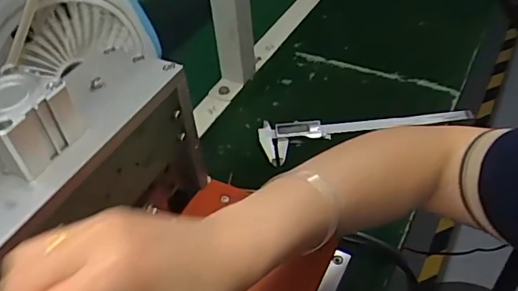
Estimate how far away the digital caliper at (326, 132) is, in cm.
65.1
